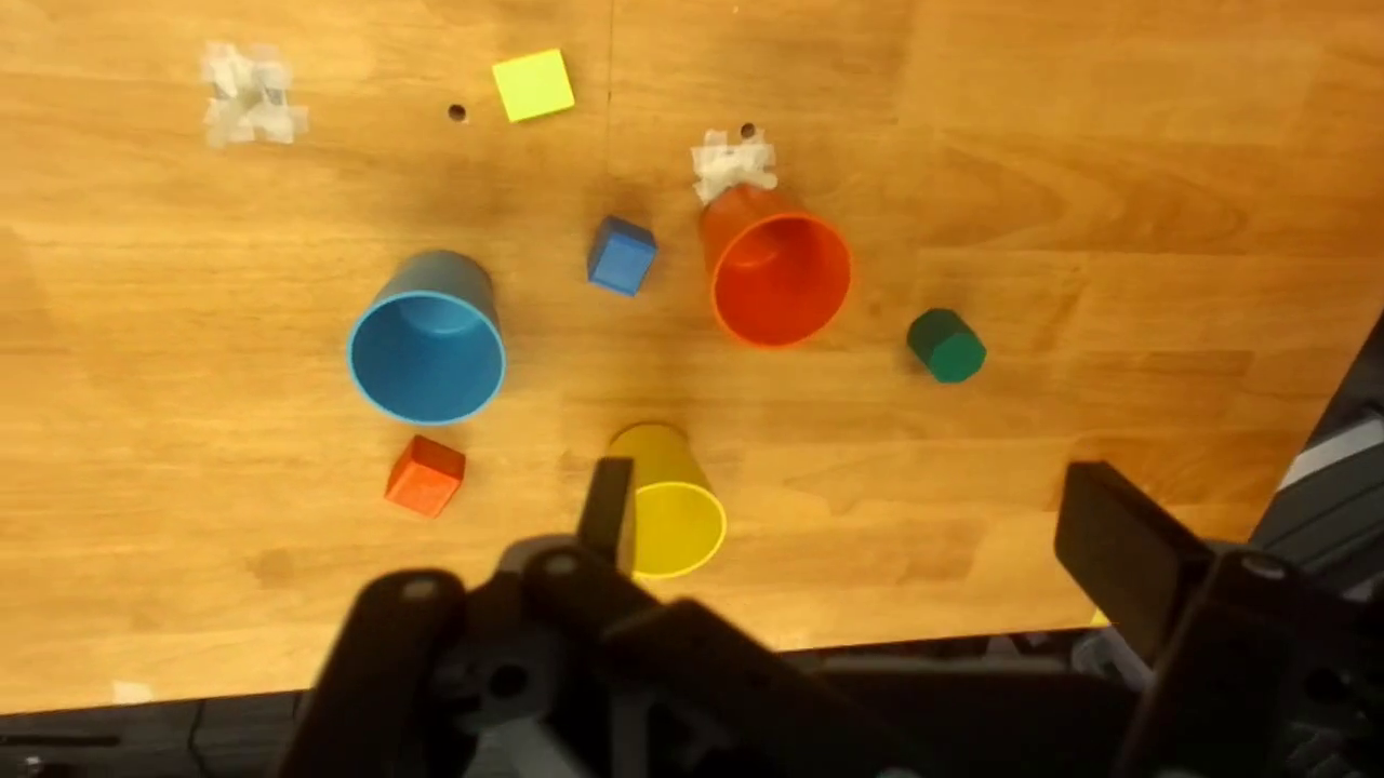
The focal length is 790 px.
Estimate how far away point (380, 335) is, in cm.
42.9
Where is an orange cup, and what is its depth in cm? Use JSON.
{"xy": [775, 250], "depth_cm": 48.9}
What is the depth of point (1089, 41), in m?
0.459
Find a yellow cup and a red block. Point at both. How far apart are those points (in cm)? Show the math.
Yellow cup: pixel (679, 514), depth ≈ 52.6 cm
Red block: pixel (429, 468), depth ≈ 50.4 cm
Offset across the image ≈ 16.2 cm
Depth offset = 52.6 − 50.4 = 2.2 cm
Total distance = √(offset across the image² + depth offset²) = √(16.2² + 2.2²) = 16.3 cm
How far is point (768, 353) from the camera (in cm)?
53.5
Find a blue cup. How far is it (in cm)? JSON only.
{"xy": [425, 352], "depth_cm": 46.1}
